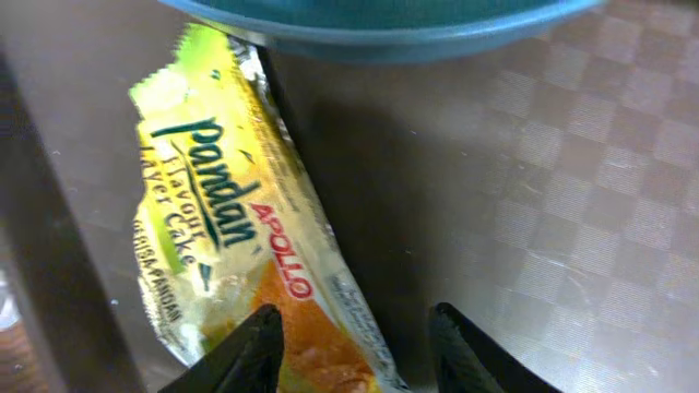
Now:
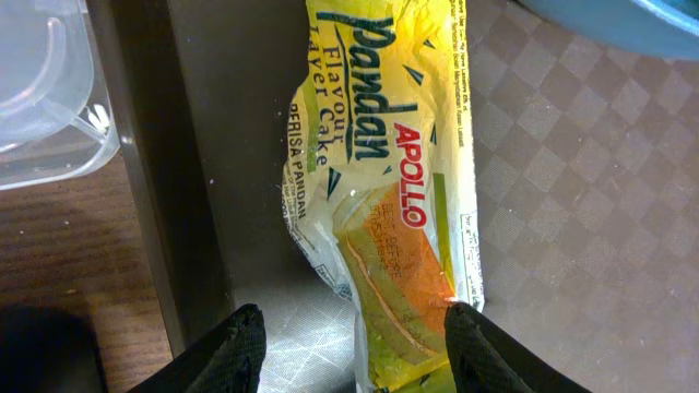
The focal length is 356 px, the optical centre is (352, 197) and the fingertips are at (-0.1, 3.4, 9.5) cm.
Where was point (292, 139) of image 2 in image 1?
[140, 252]
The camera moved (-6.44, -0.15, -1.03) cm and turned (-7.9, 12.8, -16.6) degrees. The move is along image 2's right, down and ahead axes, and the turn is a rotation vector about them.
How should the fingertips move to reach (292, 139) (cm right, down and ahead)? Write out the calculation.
Same point in image 1: (140, 252)
Lens distortion: small
Without the rotation = (140, 252) rotated by (7.9, -12.8, 16.6) degrees = (13, 121)
Shift in x = 13 − 292 = -279 px
Pixels from centre = 13 − 352 = -339 px
Depth = (focal length × move right − pixels from centre × move ahead) ÷ shift = (356 × (-6.44) − (-339) × (-1.03)) ÷ (-279) = (-2292.64 − 349.17) ÷ (-279) = -2641.81 ÷ (-279) = 9.5 cm
Right of the camera = (x − centre x) × depth ÷ focal length = (292 − 352) × 9.5 ÷ 356 = -1.6 cm
Down from the camera = (y − centre y) × depth ÷ focal length = (139 − 197) × 9.5 ÷ 356 = -1.5 cm
Offset = (right, down, depth) − fingertips = (-1.6, -1.5, 9.5) − (-0.1, 3.4, 9.5) = (-1.5, -4.9, 0.0) cm
If I closed now, would that point be between the fingertips? no
